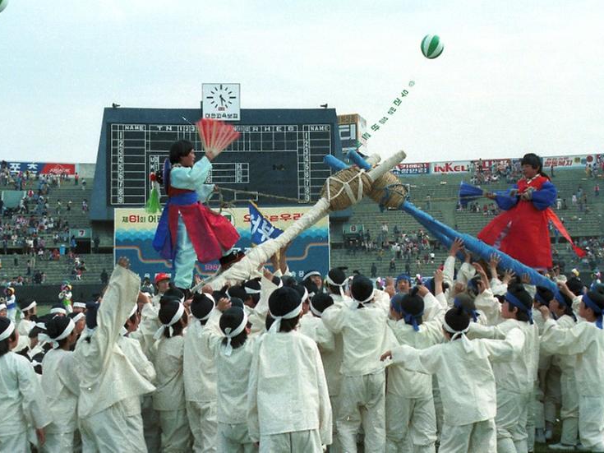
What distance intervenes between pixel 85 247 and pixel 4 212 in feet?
16.5

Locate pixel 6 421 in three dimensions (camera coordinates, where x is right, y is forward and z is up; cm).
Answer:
(-208, 562, -137)

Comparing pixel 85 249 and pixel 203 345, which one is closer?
pixel 203 345

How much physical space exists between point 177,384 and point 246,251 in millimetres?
2405

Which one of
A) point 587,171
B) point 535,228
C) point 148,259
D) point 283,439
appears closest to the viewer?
point 283,439

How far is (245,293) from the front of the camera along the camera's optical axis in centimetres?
746

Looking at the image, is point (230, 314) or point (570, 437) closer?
point (230, 314)

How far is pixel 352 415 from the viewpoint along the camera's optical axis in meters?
6.39

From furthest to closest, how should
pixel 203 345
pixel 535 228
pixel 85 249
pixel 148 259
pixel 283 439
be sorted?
pixel 85 249 > pixel 148 259 > pixel 535 228 > pixel 203 345 > pixel 283 439

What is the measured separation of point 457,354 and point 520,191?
12.7 ft

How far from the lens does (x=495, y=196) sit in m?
8.74

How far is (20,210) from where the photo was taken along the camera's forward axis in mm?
36989

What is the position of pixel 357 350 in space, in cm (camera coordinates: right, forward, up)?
(43, 625, -97)

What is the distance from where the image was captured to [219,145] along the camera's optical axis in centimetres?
806

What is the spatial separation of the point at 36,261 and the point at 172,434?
89.8ft

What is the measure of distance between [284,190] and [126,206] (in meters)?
5.25

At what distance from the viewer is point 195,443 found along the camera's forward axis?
649 centimetres

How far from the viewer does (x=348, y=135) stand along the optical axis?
49.4 meters

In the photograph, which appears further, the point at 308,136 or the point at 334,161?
the point at 308,136

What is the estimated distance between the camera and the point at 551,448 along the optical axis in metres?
7.41

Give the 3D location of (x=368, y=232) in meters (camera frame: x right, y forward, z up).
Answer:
(2.83, 33.87, -0.24)

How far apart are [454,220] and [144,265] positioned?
16.4m

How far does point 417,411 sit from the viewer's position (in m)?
6.56
